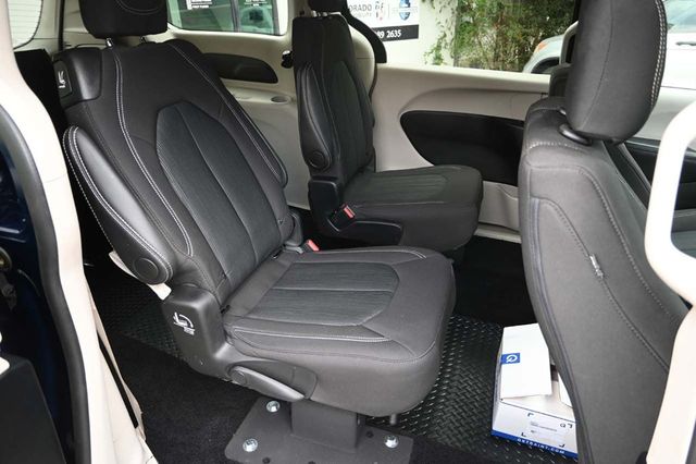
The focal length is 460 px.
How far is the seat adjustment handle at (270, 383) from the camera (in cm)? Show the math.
Edges: (229, 371), (303, 399)
Real size ≈ 18.4 cm
Size in the image = √((303 - 229)² + (399 - 371)²) = 79 px
Depth = focal length · real size / size in the image = 460 · 18.4 / 79 = 107.1 cm
